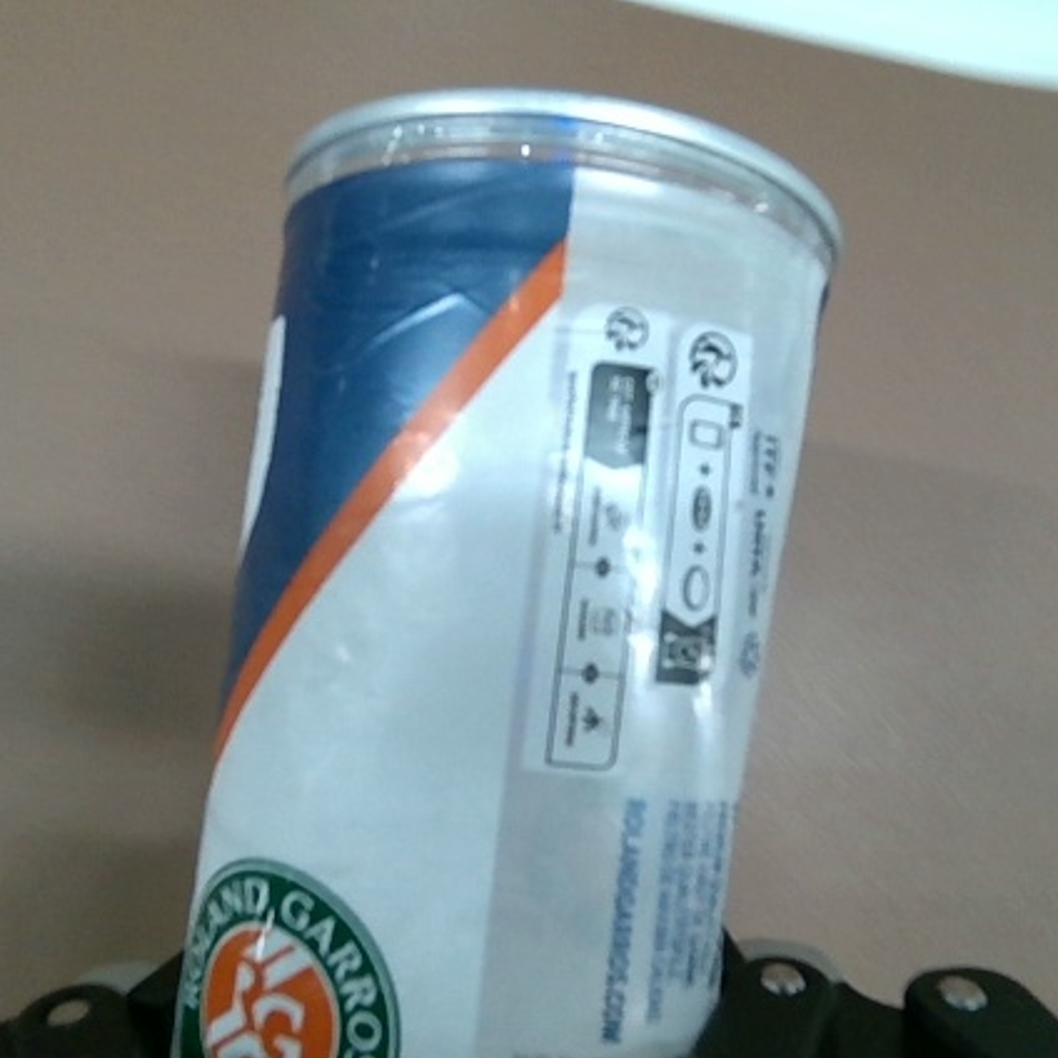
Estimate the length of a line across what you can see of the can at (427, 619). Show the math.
Physical size ~ 5.9 cm
Edges: (236, 594), (763, 665)
Size in pixels = sqrt((763 - 236)**2 + (665 - 594)**2) = 532 px
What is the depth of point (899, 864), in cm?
22.6
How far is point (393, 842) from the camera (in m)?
0.10
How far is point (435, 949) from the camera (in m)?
0.10
